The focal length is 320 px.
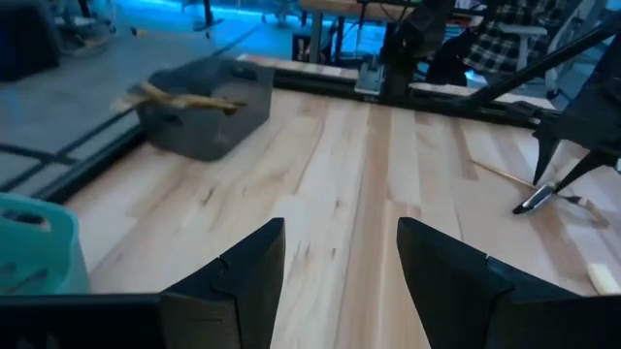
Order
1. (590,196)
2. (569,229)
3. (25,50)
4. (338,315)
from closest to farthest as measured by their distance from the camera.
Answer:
(338,315) → (569,229) → (590,196) → (25,50)

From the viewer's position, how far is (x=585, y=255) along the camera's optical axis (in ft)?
1.144

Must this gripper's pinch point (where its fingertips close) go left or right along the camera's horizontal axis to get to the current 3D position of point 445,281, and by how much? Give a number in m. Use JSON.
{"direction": "right", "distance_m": 0.022}

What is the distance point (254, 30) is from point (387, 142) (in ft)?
12.528

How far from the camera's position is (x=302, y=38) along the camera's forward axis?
94.31 inches

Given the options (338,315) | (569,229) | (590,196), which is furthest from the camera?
(590,196)

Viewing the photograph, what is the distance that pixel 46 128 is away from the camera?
6.402 ft

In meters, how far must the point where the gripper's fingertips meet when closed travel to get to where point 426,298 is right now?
0.035

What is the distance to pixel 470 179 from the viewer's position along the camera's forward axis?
0.450 meters

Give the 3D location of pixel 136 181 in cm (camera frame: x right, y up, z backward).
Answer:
(-22.1, -0.5, -38.9)

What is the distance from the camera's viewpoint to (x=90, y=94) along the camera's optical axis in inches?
93.09

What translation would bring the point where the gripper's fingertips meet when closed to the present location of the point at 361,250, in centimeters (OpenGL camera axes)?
(4.0, -5.8, -22.1)

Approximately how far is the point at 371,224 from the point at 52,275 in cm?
30.7

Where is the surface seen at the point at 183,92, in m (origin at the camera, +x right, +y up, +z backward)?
(-0.215, 0.141, -0.518)

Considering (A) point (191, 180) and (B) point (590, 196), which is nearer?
(A) point (191, 180)

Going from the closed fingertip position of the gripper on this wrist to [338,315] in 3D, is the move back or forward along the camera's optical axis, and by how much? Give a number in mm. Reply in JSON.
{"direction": "forward", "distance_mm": 162}

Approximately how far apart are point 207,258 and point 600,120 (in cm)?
43.8

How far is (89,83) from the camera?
2520 mm

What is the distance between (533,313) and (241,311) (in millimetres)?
51

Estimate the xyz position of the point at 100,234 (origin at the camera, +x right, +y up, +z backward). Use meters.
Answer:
(-0.219, -0.058, -0.320)

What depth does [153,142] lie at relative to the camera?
1.463 ft

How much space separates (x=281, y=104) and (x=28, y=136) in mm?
2084

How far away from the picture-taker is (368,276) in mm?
305

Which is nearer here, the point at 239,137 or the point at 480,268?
the point at 480,268

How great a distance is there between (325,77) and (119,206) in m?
0.489

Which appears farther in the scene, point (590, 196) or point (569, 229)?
point (590, 196)

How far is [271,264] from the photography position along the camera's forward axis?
8.2 cm
